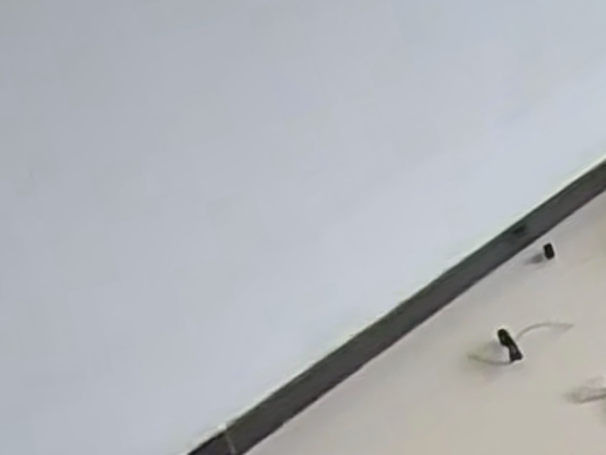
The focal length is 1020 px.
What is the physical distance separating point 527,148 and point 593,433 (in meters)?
0.319

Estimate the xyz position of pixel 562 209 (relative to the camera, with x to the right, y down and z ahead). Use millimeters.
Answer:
(320, -20, 1240)

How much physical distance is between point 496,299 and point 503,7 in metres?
0.356

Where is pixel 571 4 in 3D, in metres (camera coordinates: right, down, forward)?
(0.289, -0.239, 1.063)

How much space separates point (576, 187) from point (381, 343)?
31.3 cm

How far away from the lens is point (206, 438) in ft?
3.485

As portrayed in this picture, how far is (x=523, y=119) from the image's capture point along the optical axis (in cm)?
111.6

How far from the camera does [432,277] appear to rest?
3.990 ft

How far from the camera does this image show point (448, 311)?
46.95 inches

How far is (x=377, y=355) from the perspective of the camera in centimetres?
115.5

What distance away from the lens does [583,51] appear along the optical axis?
111.9 centimetres

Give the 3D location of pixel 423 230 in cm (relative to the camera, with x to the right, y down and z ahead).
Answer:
(13.9, 0.3, 117.4)

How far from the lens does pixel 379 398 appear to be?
44.57 inches

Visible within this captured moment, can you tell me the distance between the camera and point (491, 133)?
1112mm

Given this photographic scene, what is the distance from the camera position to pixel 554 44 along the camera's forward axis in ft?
3.542
